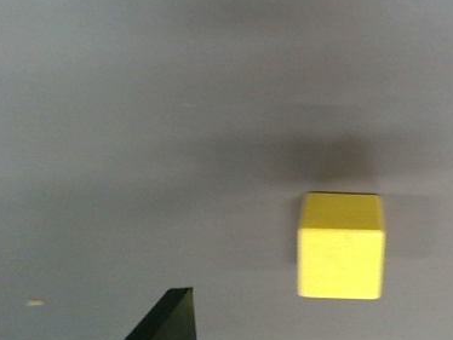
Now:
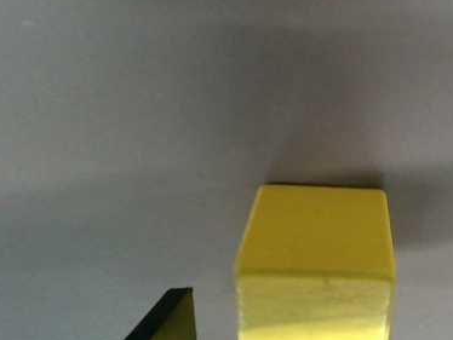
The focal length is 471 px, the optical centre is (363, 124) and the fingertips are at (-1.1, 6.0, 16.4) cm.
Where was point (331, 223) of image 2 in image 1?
[348, 209]
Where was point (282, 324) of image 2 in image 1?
[322, 262]
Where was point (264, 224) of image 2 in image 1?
[311, 209]
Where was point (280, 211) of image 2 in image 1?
[319, 203]
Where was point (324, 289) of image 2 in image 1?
[345, 241]
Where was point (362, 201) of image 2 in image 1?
[366, 200]
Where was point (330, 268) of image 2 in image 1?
[348, 226]
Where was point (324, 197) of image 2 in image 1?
[343, 198]
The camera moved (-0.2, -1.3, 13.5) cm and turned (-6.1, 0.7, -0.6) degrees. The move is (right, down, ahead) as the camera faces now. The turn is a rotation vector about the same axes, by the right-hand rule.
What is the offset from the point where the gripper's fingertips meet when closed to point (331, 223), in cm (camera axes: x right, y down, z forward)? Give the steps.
In image 1: (348, 209)
Lens distortion: small
Corrected for the turn = (348, 209) rotated by (6.1, -0.7, 0.6) degrees = (342, 158)
Parallax in y = 158 − 223 = -65 px
Pixels from centre = 158 − 124 = 34 px
Depth = (focal length × move down − pixels from centre × move ahead) / parallax = (471 × (-1.3) − 34 × 13.5) / (-65) = (-612.3 − 459) / (-65) = -1071.3 / (-65) = 16.5 cm
Right of the camera = (x − centre x) × depth / focal length = (331 − 363) × 16.5 / 471 = -1.1 cm
Down from the camera = (y − centre y) × depth / focal length = (223 − 124) × 16.5 / 471 = 3.5 cm
Offset = (right, down, depth) − fingertips = (-1.1, 3.5, 16.5) − (-1.1, 6.0, 16.4) = (0.0, -2.5, 0.1) cm
Between the fingers? no
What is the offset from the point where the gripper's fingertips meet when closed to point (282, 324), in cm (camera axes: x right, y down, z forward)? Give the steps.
In image 1: (322, 262)
Lens distortion: small
Corrected for the turn = (322, 262) rotated by (6.1, -0.7, 0.6) degrees = (316, 209)
Parallax in y = 209 − 324 = -115 px
Pixels from centre = 209 − 124 = 85 px
Depth = (focal length × move down − pixels from centre × move ahead) / parallax = (471 × (-1.3) − 85 × 13.5) / (-115) = (-612.3 − 1147.5) / (-115) = -1759.8 / (-115) = 15.3 cm
Right of the camera = (x − centre x) × depth / focal length = (282 − 363) × 15.3 / 471 = -2.6 cm
Down from the camera = (y − centre y) × depth / focal length = (324 − 124) × 15.3 / 471 = 6.5 cm
Offset = (right, down, depth) − fingertips = (-2.6, 6.5, 15.3) − (-1.1, 6.0, 16.4) = (-1.5, 0.5, -1.1) cm
Between the fingers? yes
